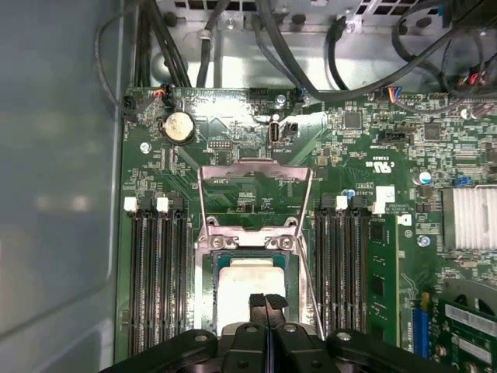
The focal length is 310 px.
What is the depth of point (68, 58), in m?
0.149
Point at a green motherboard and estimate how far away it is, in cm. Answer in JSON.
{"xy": [378, 252], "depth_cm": 19.4}
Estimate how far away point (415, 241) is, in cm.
21.4
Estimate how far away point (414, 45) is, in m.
0.241
